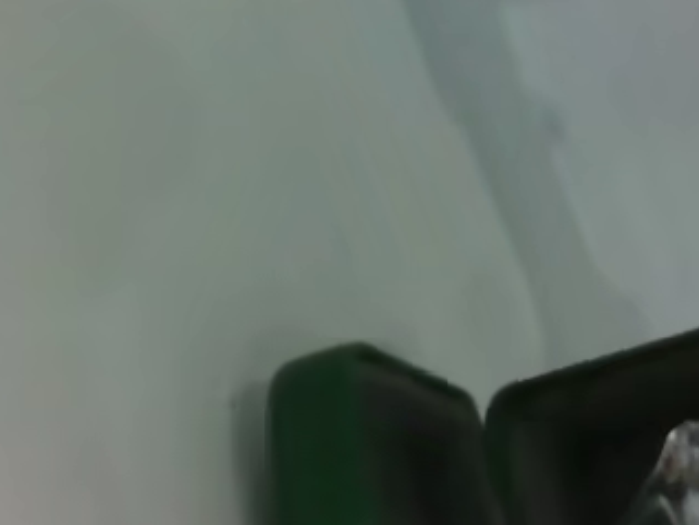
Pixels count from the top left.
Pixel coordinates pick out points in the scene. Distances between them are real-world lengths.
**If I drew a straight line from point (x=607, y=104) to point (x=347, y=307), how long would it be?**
Looks like 20 cm.

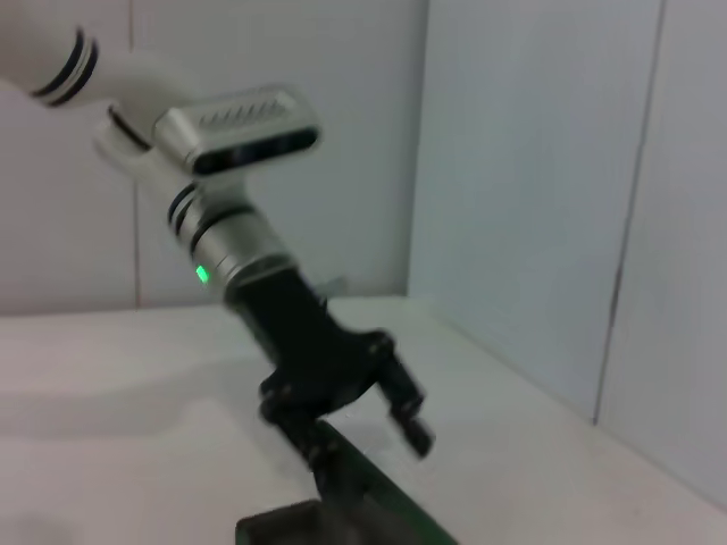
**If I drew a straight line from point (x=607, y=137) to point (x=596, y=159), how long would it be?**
Looks like 2 cm.

